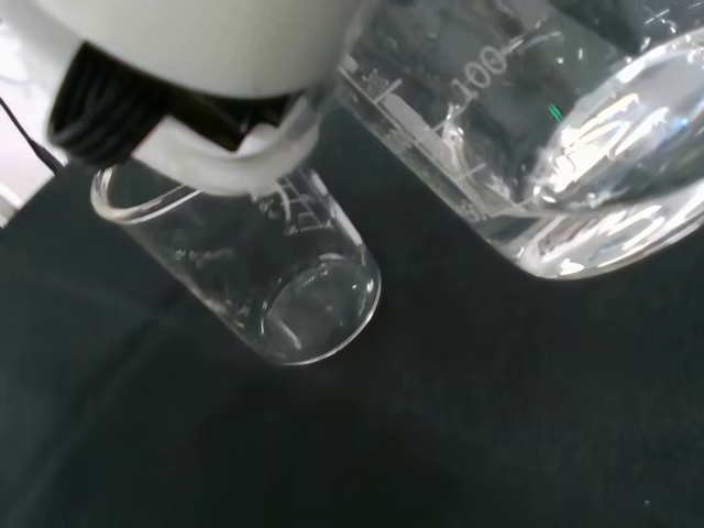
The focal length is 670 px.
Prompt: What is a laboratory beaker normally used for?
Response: A laboratory beaker is normally used for holding, mixing and pouring liquids.

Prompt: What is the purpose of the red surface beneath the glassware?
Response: The surface beneath the glassware is not red but very dark, close to black, and it supports the glassware.

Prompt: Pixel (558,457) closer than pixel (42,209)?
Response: yes

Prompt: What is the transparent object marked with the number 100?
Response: It is a clear beaker with white graduation markings.

